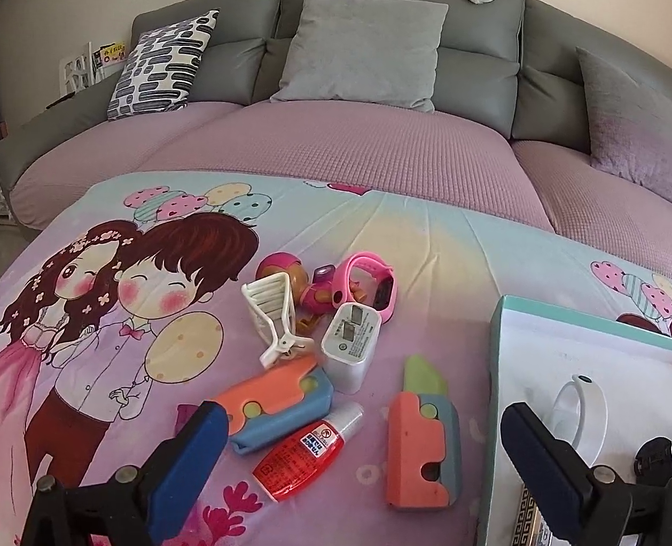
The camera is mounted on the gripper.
Input: Of the two, the spot at (468, 243) and the white charger @ (350, 344), which one is farther back?
Output: spot at (468, 243)
Input: Distance of the red bottle @ (305, 451) from the lens? Answer in m. Just the number.
Output: 0.153
Input: Which is more close to camera, the grey sofa @ (476, 82) or the orange-blue toy knife @ (423, 451)?
Output: orange-blue toy knife
Input: nearer the camera? the spot at (367, 109) or the white clip @ (275, 313)
Output: white clip @ (275, 313)
Input: Report the depth value at the pink watch @ (369, 286). Answer in m. Just the number.
Output: 0.258
Input: Find the distance between the orange-blue toy knife @ (423, 451) and the pink watch @ (369, 286). Answer in m. Just the number.
Output: 0.137
Input: Which is nearer in depth, the spot at (202, 502) or the spot at (197, 393)?
Output: spot at (202, 502)
Input: What's the distance between the white clip @ (275, 313) and the spot at (265, 527)? Answer in m. Just the number.
Output: 0.124
